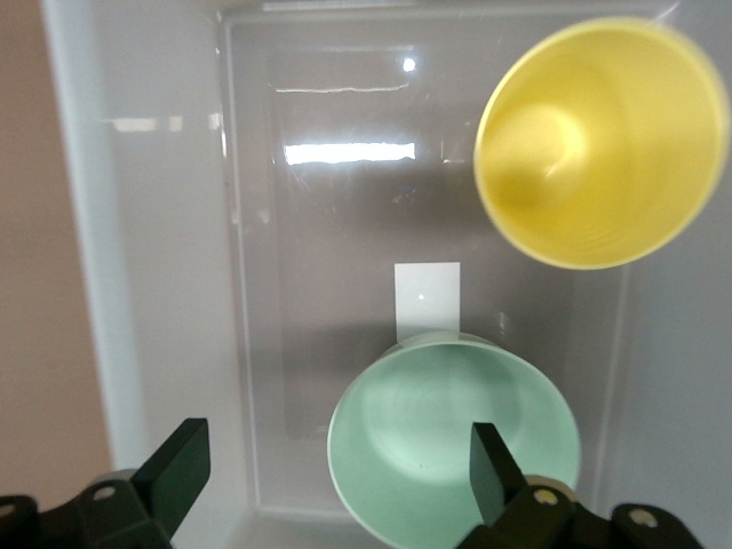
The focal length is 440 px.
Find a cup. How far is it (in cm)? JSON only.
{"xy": [601, 142], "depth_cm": 20.1}
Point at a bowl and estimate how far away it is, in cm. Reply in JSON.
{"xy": [446, 439], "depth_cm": 25.9}
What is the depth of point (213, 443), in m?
0.25
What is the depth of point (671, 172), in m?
0.16
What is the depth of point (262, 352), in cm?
25.9
